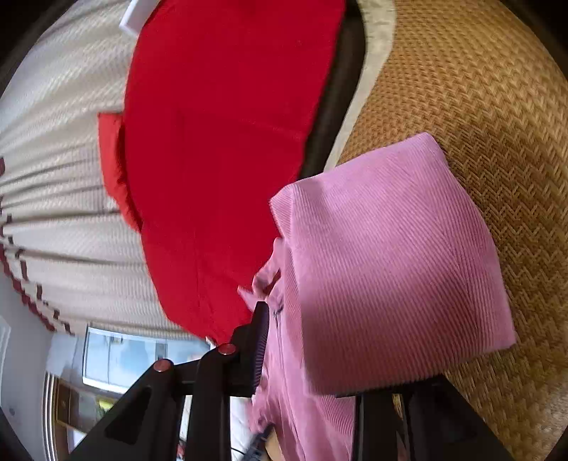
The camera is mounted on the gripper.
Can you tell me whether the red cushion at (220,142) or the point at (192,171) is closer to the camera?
the red cushion at (220,142)
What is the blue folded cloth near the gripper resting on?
The folded cloth near the gripper is pink, not blue, and it is over a brown woven-textured surface.
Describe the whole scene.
A wide-angle, tilted view shows a room with a large red padded-looking surface and a brown woven-textured surface. Pink fabric is bunched up near the dark gripper. Pale curtains and a bright window are visible on the left.
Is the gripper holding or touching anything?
The gripper's dark fingers appear to be touching pink fabric, though it isn't clear whether they are gripping it.
